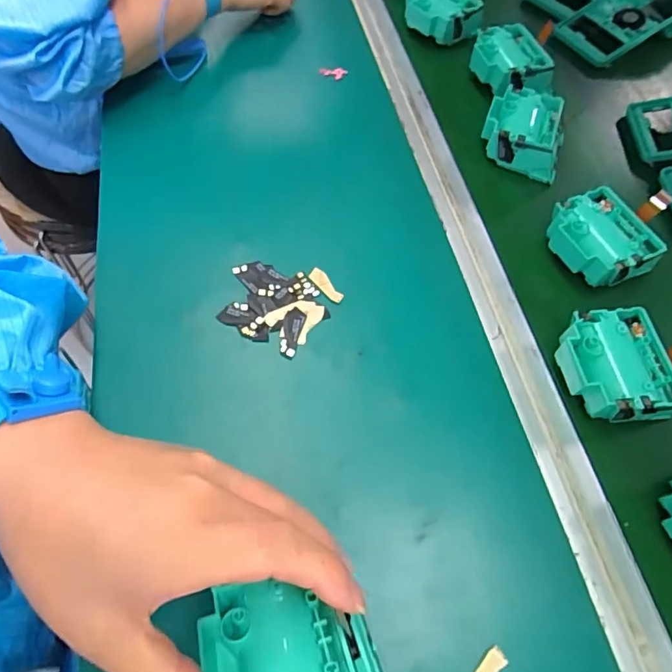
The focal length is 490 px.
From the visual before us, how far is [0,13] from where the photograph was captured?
361 millimetres

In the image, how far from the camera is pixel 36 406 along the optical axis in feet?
0.713

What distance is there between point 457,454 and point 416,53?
519 mm

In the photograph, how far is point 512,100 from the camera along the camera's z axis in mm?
479

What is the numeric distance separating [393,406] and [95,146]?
19.31 inches

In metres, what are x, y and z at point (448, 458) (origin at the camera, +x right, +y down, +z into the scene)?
(0.075, 0.082, 0.341)

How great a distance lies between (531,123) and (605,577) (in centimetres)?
38.3

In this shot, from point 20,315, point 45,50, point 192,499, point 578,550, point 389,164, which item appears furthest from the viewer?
point 389,164

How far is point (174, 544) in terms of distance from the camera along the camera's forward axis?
0.177 metres

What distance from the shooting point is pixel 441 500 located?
33.0 centimetres

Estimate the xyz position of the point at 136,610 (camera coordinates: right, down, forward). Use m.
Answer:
(-0.075, 0.102, 0.182)

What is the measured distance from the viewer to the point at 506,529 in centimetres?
32.6

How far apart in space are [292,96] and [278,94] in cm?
1.7

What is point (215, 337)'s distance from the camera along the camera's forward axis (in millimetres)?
371

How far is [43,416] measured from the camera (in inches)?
8.66

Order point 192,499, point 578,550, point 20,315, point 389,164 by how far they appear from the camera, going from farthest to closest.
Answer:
point 389,164, point 578,550, point 20,315, point 192,499

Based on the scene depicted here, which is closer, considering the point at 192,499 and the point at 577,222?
the point at 192,499

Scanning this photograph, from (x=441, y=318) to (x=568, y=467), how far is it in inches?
5.29

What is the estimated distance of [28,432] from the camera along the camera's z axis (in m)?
0.213

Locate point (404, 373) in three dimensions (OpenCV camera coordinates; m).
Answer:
(0.049, 0.027, 0.361)

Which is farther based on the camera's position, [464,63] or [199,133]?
[464,63]

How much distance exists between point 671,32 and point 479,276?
0.464 meters

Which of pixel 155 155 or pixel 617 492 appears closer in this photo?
pixel 617 492
